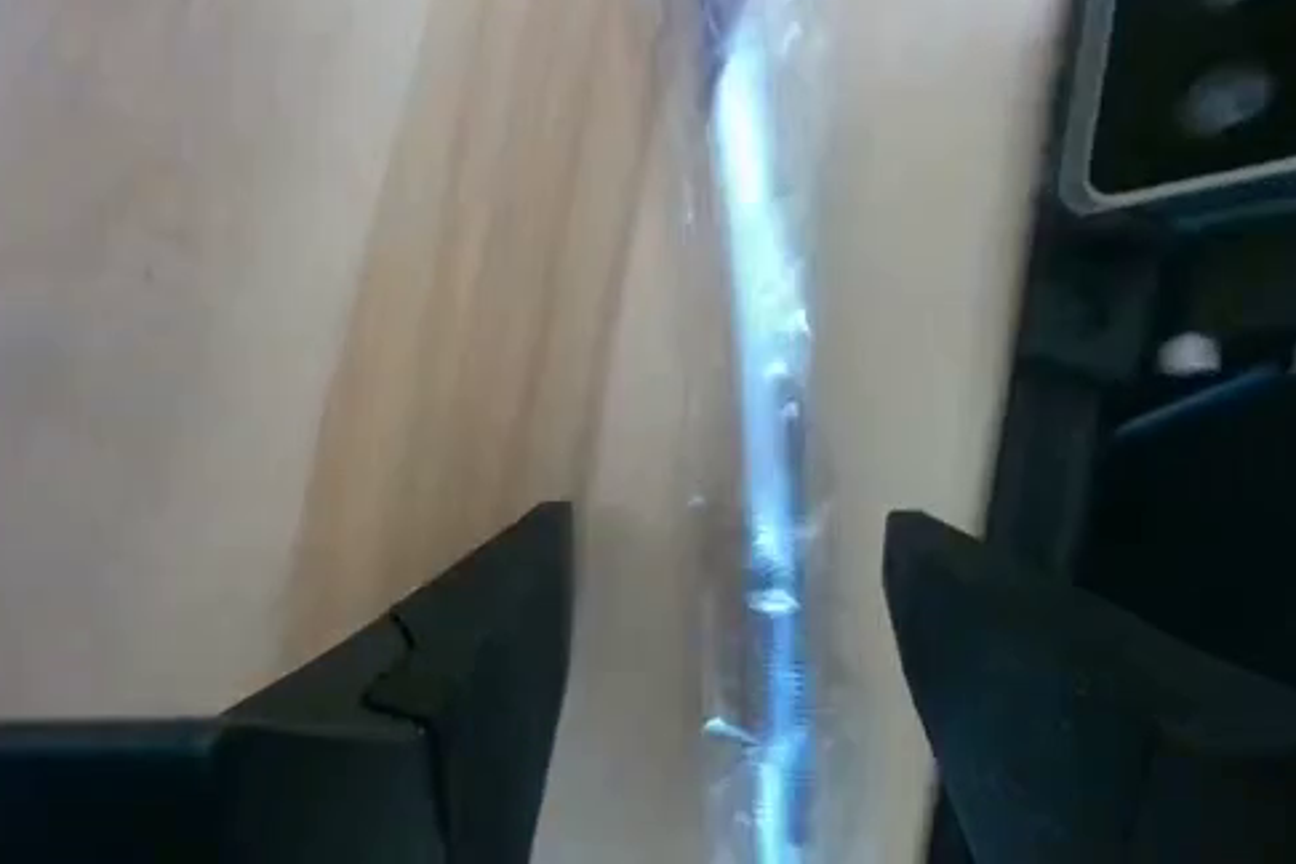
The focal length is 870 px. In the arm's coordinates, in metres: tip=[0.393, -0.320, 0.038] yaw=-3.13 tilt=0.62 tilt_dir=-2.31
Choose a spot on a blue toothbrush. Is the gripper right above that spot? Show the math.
Blue toothbrush: pixel (745, 412)
Spot straight below the gripper: (702, 538)
Error right in the picture: about 0.006 m
Error up in the picture: about 0.017 m
Picture right, in the arm's axes = (cos(yaw), sin(yaw)) = (cos(-3.13), sin(-3.13)) = (-1.000, -0.012)
Picture up, in the arm's axes = (-sin(yaw), cos(yaw)) = (0.012, -1.000)
Move = error right * picture right + error up * picture up = 0.006 * (-1.000, -0.012) + 0.017 * (0.012, -1.000) = (-0.006, -0.017) m
New position = tip + move = (0.393, -0.320) + (-0.006, -0.017) = (0.387, -0.337) m
Distance to move = sqrt((-0.006)^2 + (-0.017)^2) = 0.018 m
Lined up (within 0.02 m)? 0.018 < 0.02, so yes
